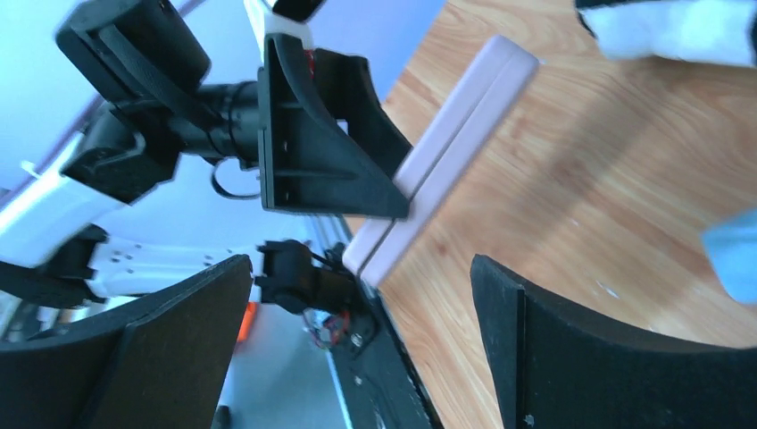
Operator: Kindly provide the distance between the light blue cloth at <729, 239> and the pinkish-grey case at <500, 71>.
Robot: I'd say 20.5 cm.
